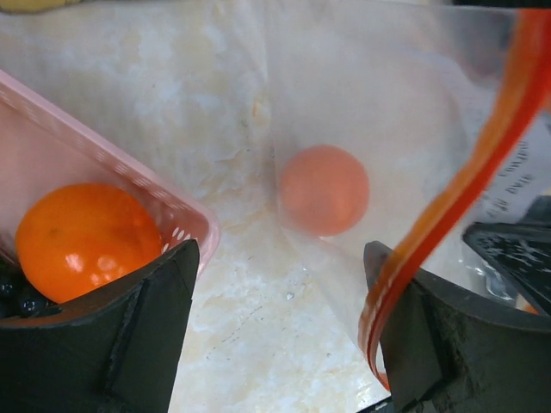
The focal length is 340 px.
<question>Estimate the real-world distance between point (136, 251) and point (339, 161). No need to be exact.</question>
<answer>9 inches</answer>
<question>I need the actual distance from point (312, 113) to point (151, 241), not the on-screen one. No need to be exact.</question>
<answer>8 inches</answer>
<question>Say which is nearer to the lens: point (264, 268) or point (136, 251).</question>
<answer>point (136, 251)</answer>
